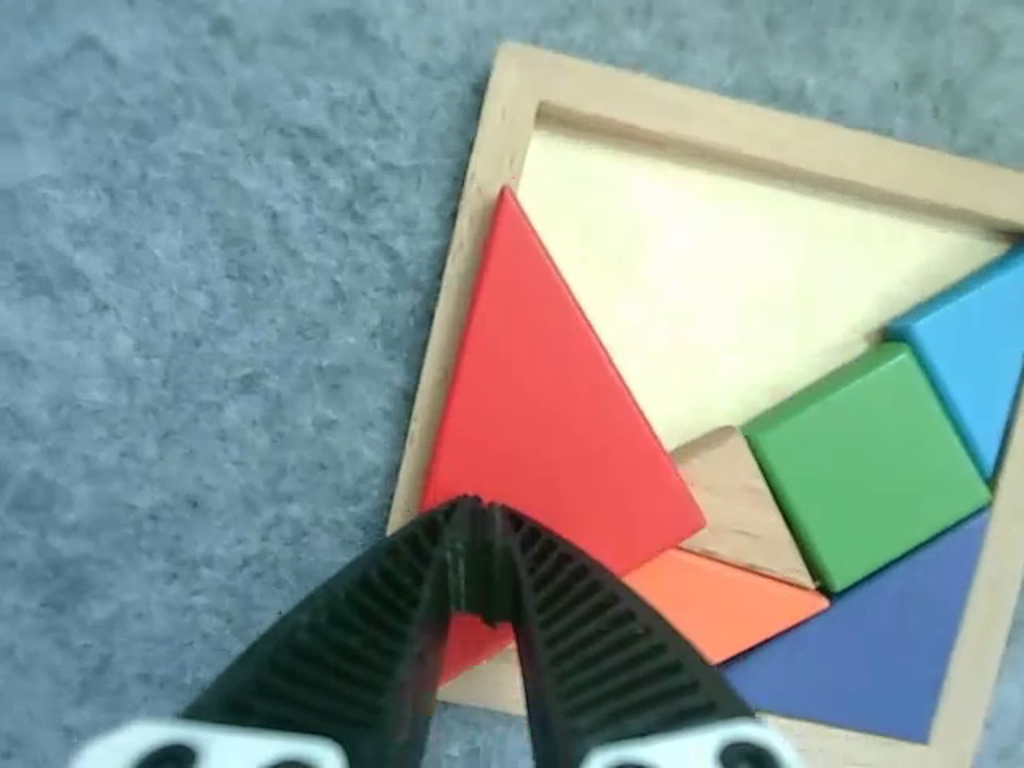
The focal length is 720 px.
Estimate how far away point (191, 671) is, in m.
0.14
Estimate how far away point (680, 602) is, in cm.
14.0
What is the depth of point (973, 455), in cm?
14.3
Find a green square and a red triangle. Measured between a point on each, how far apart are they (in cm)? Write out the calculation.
Green square: pixel (864, 466), depth ≈ 14.0 cm
Red triangle: pixel (536, 384), depth ≈ 13.2 cm
Difference across the image ≈ 6.5 cm
Depth difference = 14.0 - 13.2 = 0.8 cm
Straight-line distance = sqrt(difference across the image^2 + depth difference^2) = sqrt(6.5^2 + 0.8^2) = 6.5 cm
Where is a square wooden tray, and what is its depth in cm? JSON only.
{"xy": [722, 135], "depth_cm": 13.7}
